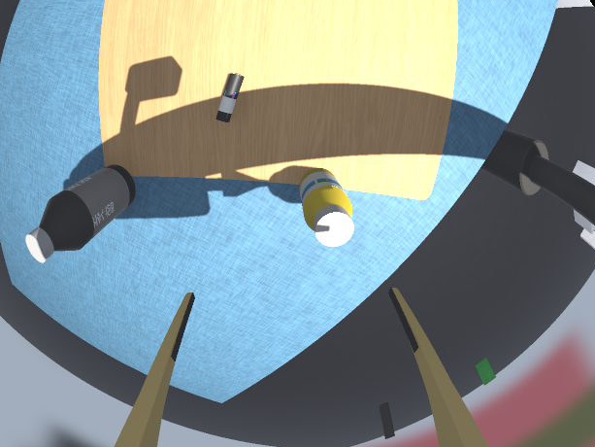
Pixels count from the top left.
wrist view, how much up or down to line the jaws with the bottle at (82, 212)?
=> Up 0.5 inches
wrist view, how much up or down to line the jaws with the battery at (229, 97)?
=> Up 3.7 inches
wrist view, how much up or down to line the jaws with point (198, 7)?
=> Up 8.0 inches
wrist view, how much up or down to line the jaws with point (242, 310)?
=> Down 8.2 inches
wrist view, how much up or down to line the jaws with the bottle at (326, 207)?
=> Up 0.5 inches
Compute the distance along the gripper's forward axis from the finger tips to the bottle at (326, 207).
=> Around 3.1 inches
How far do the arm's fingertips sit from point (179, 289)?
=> Around 11.4 inches
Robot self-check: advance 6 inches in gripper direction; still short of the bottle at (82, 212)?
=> No
